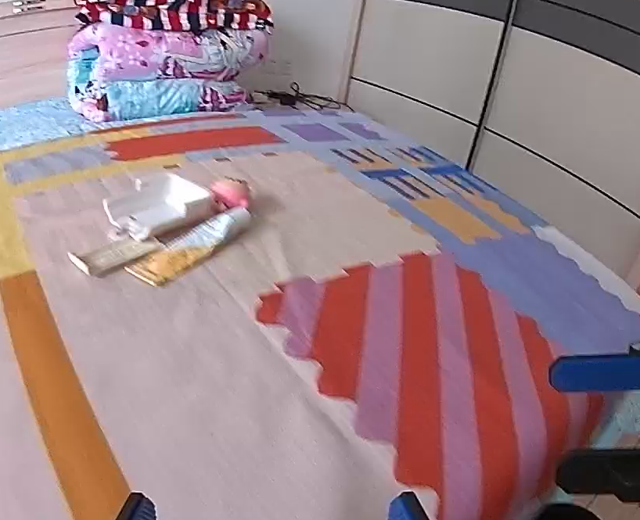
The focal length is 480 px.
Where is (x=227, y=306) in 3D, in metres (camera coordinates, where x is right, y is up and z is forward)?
(-0.050, -0.025, 0.259)

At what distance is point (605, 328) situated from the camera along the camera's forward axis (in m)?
0.34

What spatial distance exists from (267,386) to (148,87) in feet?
5.05

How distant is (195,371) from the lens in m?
0.21

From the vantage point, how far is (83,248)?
0.28 m

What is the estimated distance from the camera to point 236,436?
187mm

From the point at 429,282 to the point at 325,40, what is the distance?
229.8cm

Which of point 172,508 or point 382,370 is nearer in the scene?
point 172,508

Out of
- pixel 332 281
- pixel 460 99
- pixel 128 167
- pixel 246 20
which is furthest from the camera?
pixel 460 99

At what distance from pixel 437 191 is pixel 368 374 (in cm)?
29.9

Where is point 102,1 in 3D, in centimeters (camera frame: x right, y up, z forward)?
(-64.1, 88.2, 127.5)

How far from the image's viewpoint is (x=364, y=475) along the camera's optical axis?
0.18 meters

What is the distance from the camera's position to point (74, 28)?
62.16 inches

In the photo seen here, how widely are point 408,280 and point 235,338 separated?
0.14 metres

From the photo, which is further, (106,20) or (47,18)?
(47,18)

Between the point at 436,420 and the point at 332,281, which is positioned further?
the point at 332,281

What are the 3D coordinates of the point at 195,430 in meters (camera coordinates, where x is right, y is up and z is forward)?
(-0.052, -0.070, 0.186)

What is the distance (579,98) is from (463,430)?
1.79 metres

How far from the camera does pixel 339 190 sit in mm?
427

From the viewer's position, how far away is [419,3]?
6.657ft

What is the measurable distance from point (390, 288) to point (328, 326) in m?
0.07

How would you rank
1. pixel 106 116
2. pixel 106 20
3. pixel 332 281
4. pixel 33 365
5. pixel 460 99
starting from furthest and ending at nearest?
pixel 460 99
pixel 106 116
pixel 106 20
pixel 332 281
pixel 33 365

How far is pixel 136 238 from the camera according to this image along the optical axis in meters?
0.29
